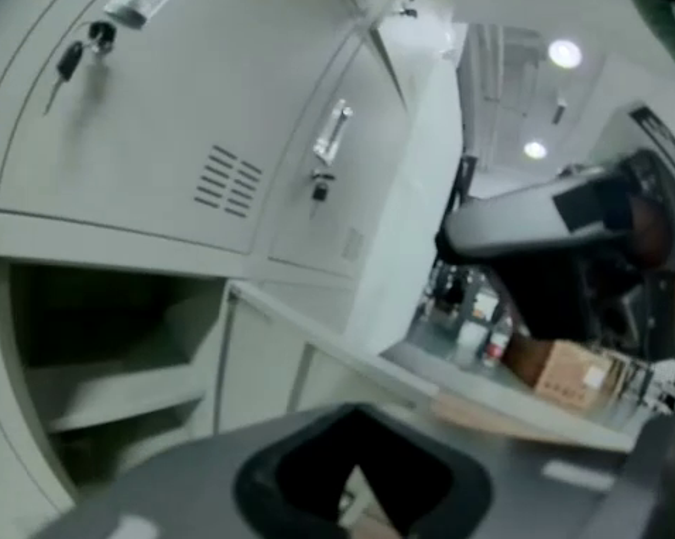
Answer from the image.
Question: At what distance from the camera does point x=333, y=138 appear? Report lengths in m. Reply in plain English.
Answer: As far as I can tell, point x=333, y=138 is 0.322 meters from the camera.

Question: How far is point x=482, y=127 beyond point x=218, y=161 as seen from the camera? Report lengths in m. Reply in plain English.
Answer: Relative to point x=218, y=161, point x=482, y=127 is further back by 4.000 meters.

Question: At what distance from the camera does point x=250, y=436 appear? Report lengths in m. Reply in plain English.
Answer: The camera sees point x=250, y=436 at a depth of 0.060 meters.

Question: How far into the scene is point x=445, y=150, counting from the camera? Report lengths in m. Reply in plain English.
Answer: In camera coordinates, point x=445, y=150 has a depth of 0.704 meters.

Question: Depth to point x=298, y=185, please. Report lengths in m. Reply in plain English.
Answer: From the lens, point x=298, y=185 is about 0.302 meters away.

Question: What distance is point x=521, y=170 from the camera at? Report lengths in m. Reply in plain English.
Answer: Relative to the camera, point x=521, y=170 sits at a depth of 4.867 meters.

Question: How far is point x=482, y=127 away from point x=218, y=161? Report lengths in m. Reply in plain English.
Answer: Measured in 3D, the distance from point x=482, y=127 to point x=218, y=161 is 6.444 meters.

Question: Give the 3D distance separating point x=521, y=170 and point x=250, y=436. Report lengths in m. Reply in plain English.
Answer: distance from point x=521, y=170 to point x=250, y=436 is roughly 7.938 meters

